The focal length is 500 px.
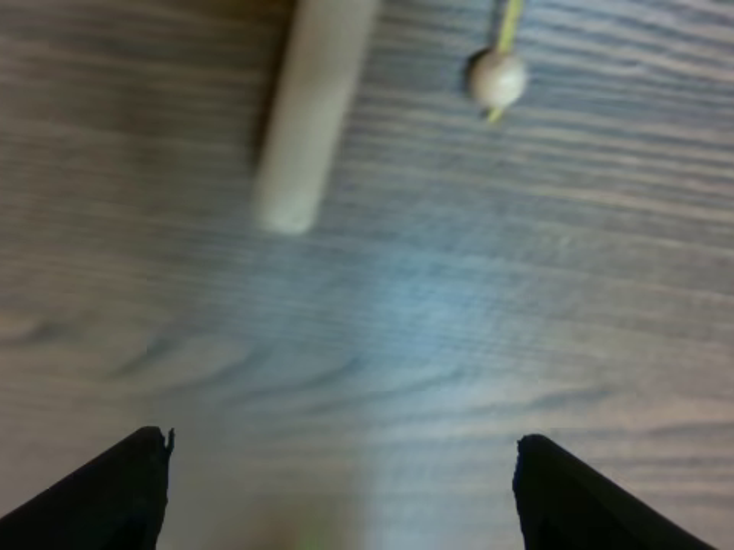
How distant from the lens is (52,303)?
0.150m

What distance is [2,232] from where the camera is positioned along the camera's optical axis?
137mm

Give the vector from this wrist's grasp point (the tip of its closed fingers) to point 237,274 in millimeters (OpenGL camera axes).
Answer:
(-32, 34, -47)

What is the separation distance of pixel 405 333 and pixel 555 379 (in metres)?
0.051

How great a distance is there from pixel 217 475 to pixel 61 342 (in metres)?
0.079

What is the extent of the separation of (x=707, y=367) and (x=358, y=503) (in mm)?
132

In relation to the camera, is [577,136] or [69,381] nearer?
[577,136]

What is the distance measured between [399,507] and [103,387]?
0.122m

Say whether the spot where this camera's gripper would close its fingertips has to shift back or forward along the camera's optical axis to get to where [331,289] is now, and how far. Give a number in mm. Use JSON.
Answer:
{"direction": "forward", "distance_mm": 49}

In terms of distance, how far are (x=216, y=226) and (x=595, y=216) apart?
0.099 meters

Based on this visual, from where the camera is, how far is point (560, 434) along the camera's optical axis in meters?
0.172

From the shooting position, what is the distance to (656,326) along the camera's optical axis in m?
0.147

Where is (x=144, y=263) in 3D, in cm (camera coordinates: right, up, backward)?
(-6.5, 0.3, -14.1)

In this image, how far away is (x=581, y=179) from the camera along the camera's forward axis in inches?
4.87

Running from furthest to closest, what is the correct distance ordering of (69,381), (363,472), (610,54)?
(363,472) > (69,381) > (610,54)

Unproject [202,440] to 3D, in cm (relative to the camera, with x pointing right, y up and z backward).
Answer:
(-6.2, -6.2, -18.2)

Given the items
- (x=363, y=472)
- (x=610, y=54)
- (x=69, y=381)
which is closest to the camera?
(x=610, y=54)

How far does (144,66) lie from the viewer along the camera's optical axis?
11.2 centimetres

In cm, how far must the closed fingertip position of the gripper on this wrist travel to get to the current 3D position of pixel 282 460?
10.2

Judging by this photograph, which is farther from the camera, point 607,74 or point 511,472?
point 511,472

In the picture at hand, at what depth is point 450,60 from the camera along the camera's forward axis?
110 millimetres

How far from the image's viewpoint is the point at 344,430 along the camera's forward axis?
0.175 m

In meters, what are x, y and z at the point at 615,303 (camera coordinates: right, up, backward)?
(0.070, -0.008, -0.143)

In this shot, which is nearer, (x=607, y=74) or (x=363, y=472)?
(x=607, y=74)

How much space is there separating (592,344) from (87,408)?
0.173 meters

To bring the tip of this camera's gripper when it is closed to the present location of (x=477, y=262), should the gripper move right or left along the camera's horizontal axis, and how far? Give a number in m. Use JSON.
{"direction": "right", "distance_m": 0.035}

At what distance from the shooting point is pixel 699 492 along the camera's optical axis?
186mm
